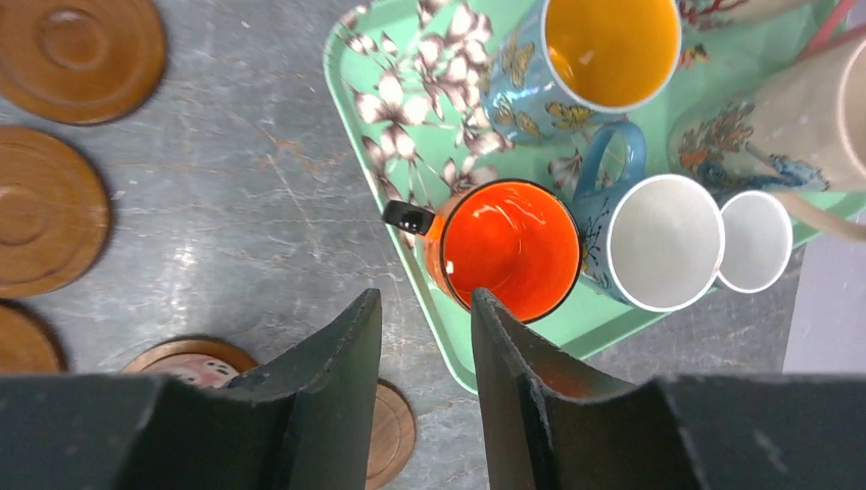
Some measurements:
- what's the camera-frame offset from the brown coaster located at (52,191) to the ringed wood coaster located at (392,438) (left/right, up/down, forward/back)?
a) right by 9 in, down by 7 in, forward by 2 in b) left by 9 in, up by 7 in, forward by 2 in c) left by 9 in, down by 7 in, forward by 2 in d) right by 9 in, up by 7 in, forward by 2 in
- a
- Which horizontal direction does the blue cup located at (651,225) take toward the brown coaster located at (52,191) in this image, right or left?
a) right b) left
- b
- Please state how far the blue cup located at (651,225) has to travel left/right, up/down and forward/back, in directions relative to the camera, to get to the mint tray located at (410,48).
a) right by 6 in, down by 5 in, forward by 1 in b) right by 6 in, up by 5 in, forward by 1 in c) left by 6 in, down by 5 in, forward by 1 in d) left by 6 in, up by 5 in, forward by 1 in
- d
